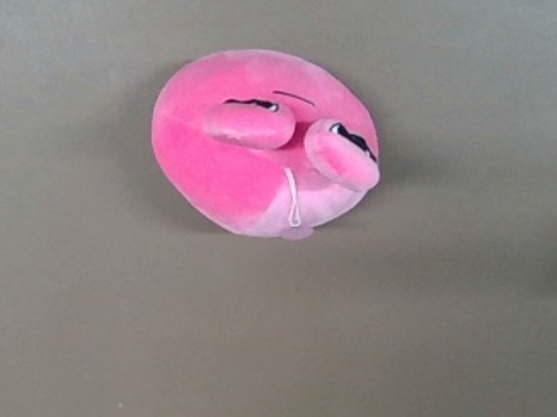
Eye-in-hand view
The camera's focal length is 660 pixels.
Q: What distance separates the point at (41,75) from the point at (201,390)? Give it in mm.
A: About 345 mm.
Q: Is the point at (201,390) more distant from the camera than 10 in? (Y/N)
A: Y.
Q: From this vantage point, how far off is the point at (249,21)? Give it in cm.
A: About 59.5 cm.
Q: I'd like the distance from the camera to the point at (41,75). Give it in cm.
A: About 58.7 cm.
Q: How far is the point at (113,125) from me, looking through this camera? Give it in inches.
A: About 23.7 in.
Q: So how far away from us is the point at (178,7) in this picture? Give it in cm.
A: About 58.7 cm.
